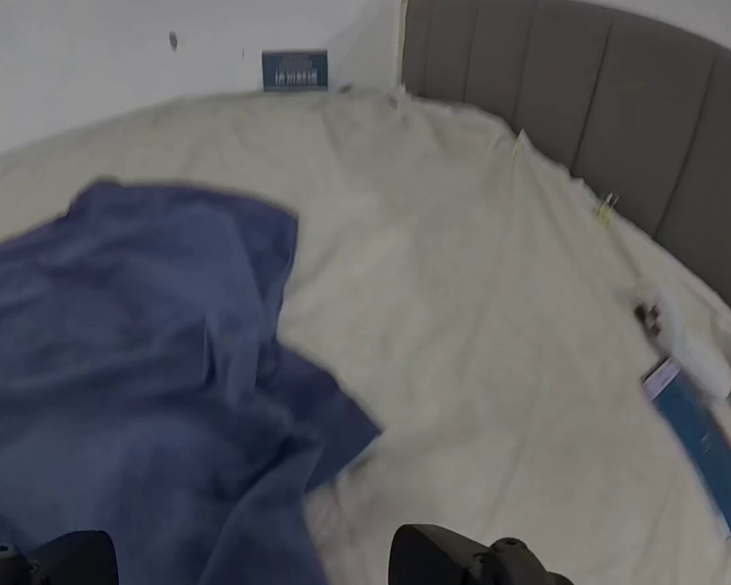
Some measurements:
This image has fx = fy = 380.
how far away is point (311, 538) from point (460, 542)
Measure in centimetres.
9.0 centimetres.
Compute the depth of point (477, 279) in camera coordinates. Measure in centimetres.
29.7 centimetres.
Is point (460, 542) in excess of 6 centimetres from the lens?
Yes.
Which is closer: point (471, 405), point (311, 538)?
Point (311, 538).
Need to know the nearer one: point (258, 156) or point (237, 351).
Point (237, 351).
